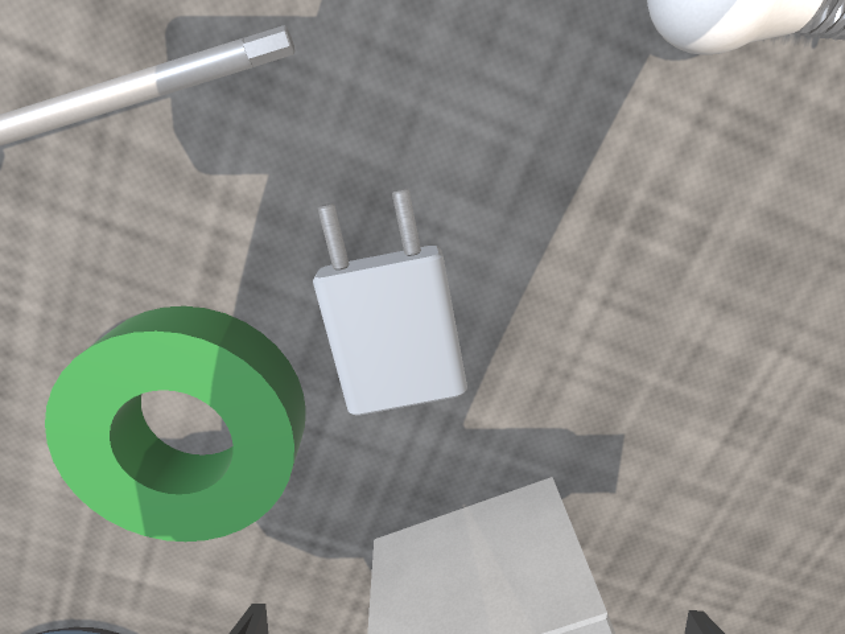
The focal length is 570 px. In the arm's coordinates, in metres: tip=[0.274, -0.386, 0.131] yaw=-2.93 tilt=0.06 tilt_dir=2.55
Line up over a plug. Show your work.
Plug: at (390, 320)
Where the gripper would land: (450, 445)
Gap right in the picture ≈ -0.018 m
Gap up in the picture ≈ 0.047 m
Picture right, in the arm's axes = (cos(yaw), sin(yaw)) = (cos(-2.93), sin(-2.93)) = (-0.978, -0.210)
Picture up, in the arm's axes = (-sin(yaw), cos(yaw)) = (0.210, -0.978)
Move = gap right * picture right + gap up * picture up = -0.018 * (-0.978, -0.210) + 0.047 * (0.210, -0.978) = (0.027, -0.042) m
Goal = tip + move = (0.274, -0.386) + (0.027, -0.042) = (0.301, -0.428) m
Distance to move = sqrt(0.027^2 + (-0.042)^2) = 0.050 m
Lined up already (within 0.02 m)? 0.050 >= 0.02, so no
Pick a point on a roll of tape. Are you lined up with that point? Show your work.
Roll of tape: at (155, 470)
Where the gripper would land: (450, 445)
Gap right in the picture ≈ -0.085 m
Gap up in the picture ≈ 0.001 m
Picture right, in the arm's axes = (cos(yaw), sin(yaw)) = (cos(-2.93), sin(-2.93)) = (-0.978, -0.210)
Picture up, in the arm's axes = (-sin(yaw), cos(yaw)) = (0.210, -0.978)
Move = gap right * picture right + gap up * picture up = -0.085 * (-0.978, -0.210) + 0.001 * (0.210, -0.978) = (0.083, 0.017) m
Goal = tip + move = (0.274, -0.386) + (0.083, 0.017) = (0.357, -0.369) m
Distance to move = sqrt(0.083^2 + 0.017^2) = 0.085 m
Lined up (within 0.02 m)? 0.085 >= 0.02, so no
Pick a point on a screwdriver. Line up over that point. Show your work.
Screwdriver: at (145, 85)
Where the gripper would land: (450, 445)
Gap right in the picture ≈ -0.072 m
Gap up in the picture ≈ 0.102 m
Picture right, in the arm's axes = (cos(yaw), sin(yaw)) = (cos(-2.93), sin(-2.93)) = (-0.978, -0.210)
Picture up, in the arm's axes = (-sin(yaw), cos(yaw)) = (0.210, -0.978)
Move = gap right * picture right + gap up * picture up = -0.072 * (-0.978, -0.210) + 0.102 * (0.210, -0.978) = (0.092, -0.085) m
Goal = tip + move = (0.274, -0.386) + (0.092, -0.085) = (0.366, -0.471) m
Distance to move = sqrt(0.092^2 + (-0.085)^2) = 0.125 m
Lined up already (within 0.02 m)? 0.125 >= 0.02, so no
